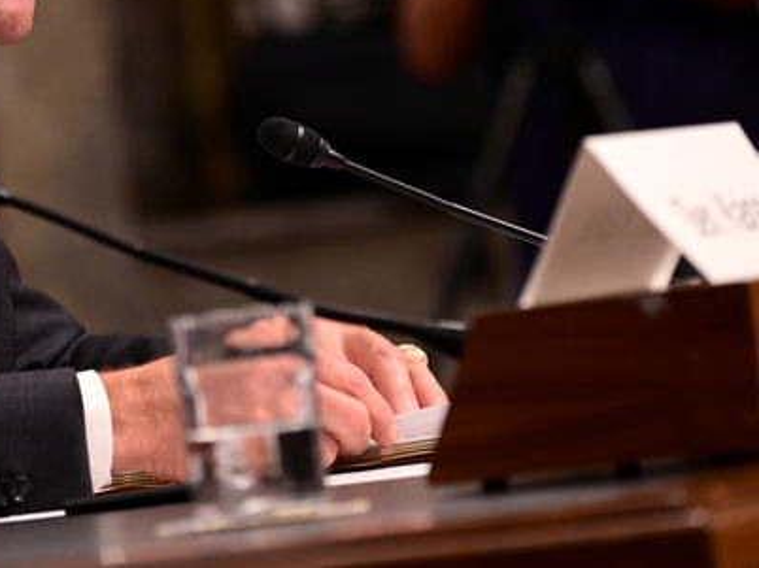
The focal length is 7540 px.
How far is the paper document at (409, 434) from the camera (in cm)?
383.9
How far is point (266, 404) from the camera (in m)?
3.555
